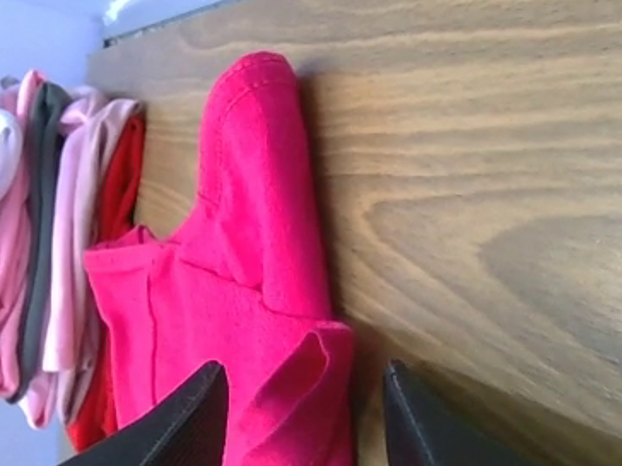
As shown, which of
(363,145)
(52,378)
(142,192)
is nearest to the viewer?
(363,145)

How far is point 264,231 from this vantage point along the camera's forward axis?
184 mm

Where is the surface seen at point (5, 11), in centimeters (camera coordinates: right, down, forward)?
(-28.8, -20.9, 65.5)

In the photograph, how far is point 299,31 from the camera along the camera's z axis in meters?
0.210

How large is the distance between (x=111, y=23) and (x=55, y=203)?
26.4cm

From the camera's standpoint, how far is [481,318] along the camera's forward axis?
0.125m

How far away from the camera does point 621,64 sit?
10.2cm

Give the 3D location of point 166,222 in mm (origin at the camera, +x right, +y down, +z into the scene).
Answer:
(-73, -5, 343)

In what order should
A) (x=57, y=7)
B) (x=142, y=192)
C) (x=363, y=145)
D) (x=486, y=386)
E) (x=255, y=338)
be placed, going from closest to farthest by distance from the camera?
(x=486, y=386)
(x=363, y=145)
(x=255, y=338)
(x=142, y=192)
(x=57, y=7)

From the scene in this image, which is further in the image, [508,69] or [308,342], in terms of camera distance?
[308,342]

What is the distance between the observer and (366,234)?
0.165 metres

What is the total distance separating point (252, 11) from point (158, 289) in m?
0.121

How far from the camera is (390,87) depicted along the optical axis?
0.161 metres

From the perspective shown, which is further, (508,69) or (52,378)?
(52,378)

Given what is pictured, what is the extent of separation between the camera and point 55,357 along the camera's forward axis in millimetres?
397

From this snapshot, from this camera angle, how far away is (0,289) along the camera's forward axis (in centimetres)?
40.7

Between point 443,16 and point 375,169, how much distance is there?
0.039m

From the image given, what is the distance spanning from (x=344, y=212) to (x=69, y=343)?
11.01 inches

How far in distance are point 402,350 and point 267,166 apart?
0.206 feet

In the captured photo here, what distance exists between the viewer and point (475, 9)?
13.5 cm

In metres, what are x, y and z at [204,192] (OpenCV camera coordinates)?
(-0.035, -0.013, 0.224)

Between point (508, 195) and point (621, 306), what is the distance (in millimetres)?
32

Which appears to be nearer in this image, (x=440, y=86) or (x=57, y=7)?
(x=440, y=86)
